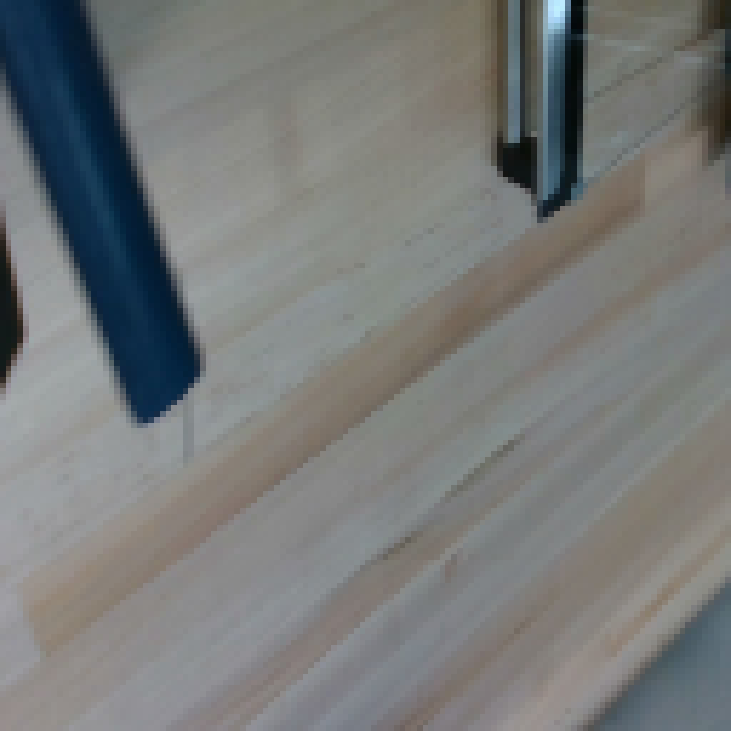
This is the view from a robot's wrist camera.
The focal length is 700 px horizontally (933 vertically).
The vector from the spot at pixel (642, 379) to the dark metal bar at pixel (556, 117) has a length of 10 in.
The vector from the spot at pixel (385, 471) to the spot at pixel (316, 419) has a length of 2 in.
The vector from the spot at pixel (214, 82) to the spot at pixel (37, 431) has a length of 5 in.
The vector from the spot at pixel (705, 231) to the spot at pixel (288, 25) has a length of 14 in.
The camera sees the dark metal bar at pixel (556, 117) at a depth of 14 in.
In camera coordinates, the spot at pixel (642, 379) has a depth of 21 in.
